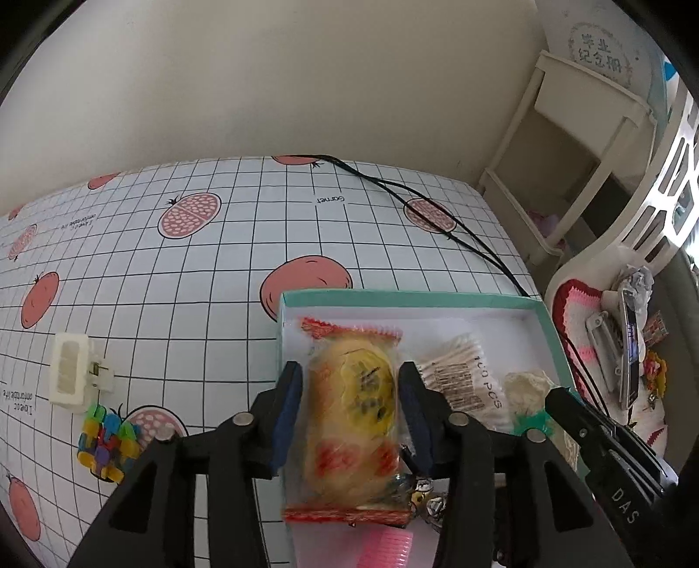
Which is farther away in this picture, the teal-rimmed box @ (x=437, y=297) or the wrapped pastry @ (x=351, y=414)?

teal-rimmed box

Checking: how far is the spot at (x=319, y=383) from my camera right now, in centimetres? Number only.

10.0

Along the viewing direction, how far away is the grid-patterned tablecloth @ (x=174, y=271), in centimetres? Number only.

18.3

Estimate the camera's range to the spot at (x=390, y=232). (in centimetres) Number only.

25.3

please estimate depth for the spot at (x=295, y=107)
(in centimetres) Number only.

30.9

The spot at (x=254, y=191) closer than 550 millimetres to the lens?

yep

